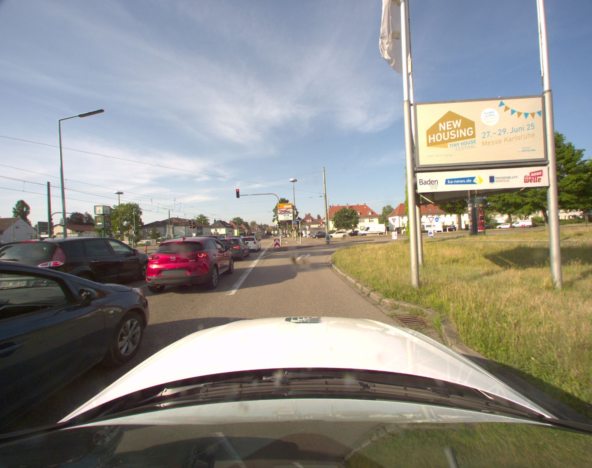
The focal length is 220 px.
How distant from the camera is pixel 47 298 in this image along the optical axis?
2260 millimetres

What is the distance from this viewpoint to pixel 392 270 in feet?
24.3

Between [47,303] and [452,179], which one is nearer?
[47,303]

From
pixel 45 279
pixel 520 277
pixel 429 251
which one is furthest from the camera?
pixel 429 251

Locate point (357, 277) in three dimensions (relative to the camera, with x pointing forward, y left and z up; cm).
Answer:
(677, -176, -135)

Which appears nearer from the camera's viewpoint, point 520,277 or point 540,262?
point 520,277

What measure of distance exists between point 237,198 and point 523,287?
92.5ft

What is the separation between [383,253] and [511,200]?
24861 millimetres

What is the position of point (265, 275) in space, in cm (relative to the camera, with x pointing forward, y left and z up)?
(846, 132, -162)

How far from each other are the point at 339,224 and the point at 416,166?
6483cm

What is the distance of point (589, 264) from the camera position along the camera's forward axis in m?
7.23

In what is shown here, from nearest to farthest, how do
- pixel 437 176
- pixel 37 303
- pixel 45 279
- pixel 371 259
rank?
pixel 37 303 < pixel 45 279 < pixel 437 176 < pixel 371 259

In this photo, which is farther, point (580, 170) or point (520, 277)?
point (580, 170)

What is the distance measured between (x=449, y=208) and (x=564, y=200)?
2070 centimetres

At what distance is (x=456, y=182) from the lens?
5.21 meters

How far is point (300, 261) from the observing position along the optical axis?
1232 centimetres

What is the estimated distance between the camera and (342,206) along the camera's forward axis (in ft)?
233

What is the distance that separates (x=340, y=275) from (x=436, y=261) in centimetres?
417

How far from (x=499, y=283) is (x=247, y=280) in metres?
7.22

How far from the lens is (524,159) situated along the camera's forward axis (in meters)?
5.15

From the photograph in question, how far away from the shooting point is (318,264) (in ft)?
35.4

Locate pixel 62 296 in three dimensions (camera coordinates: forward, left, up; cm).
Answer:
(231, 248, -66)

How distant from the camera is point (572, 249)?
967 cm
